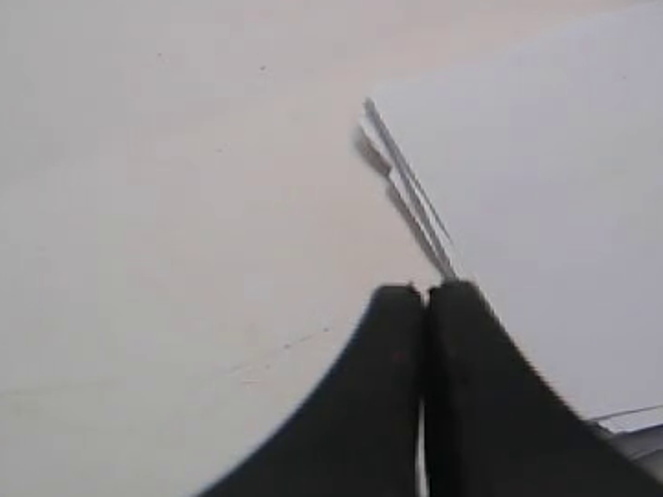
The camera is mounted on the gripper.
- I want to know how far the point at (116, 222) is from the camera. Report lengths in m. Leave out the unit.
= 0.425
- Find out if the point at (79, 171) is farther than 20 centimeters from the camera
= Yep.
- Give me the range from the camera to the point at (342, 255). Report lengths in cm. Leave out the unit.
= 37.3
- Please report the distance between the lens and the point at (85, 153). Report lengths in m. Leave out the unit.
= 0.472
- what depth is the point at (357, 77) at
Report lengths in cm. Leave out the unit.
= 46.9
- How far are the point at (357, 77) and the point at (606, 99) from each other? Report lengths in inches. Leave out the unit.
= 5.3
